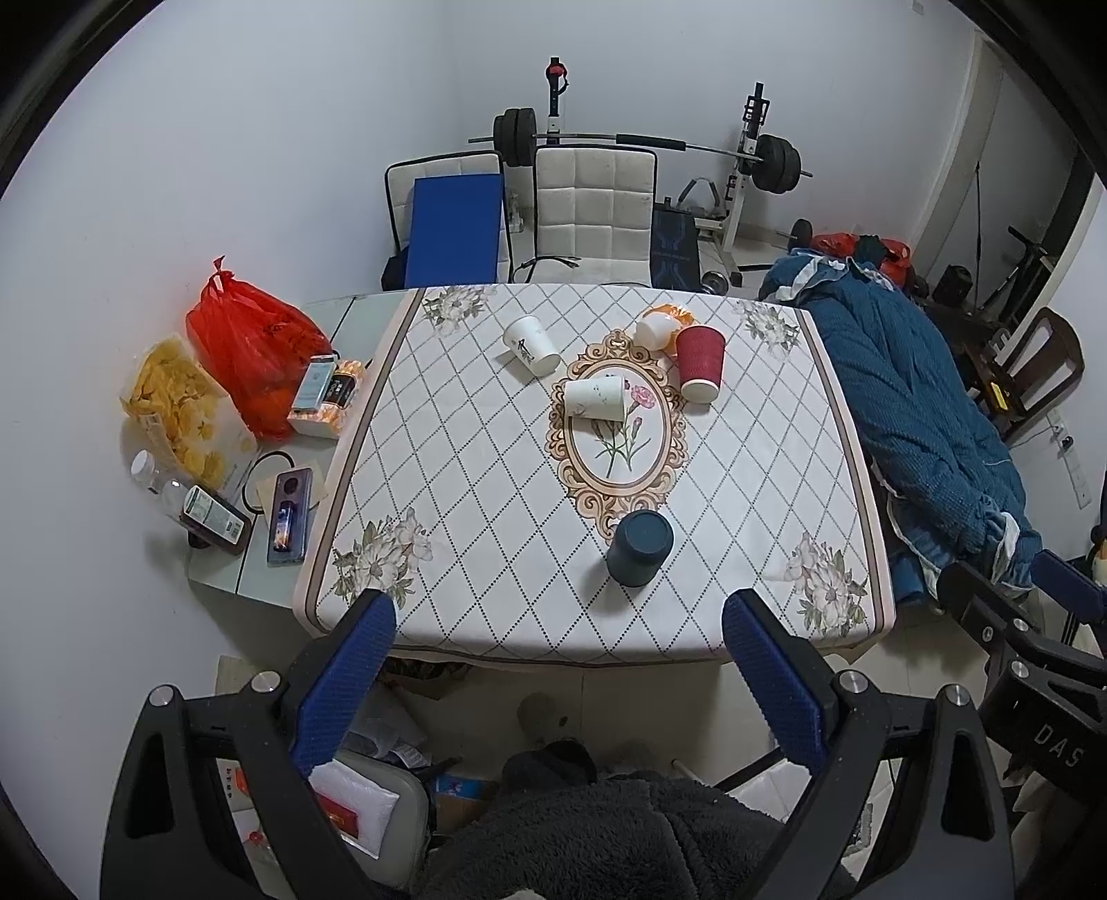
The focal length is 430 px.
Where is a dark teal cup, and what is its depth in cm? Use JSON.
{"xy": [641, 549], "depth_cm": 43.7}
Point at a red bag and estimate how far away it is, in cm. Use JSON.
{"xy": [253, 347], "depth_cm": 55.9}
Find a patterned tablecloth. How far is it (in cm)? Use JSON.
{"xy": [485, 554], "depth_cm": 54.4}
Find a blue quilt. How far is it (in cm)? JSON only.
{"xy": [914, 416], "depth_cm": 102.0}
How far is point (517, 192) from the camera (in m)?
2.006
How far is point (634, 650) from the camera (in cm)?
48.0
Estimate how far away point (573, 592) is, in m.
0.517
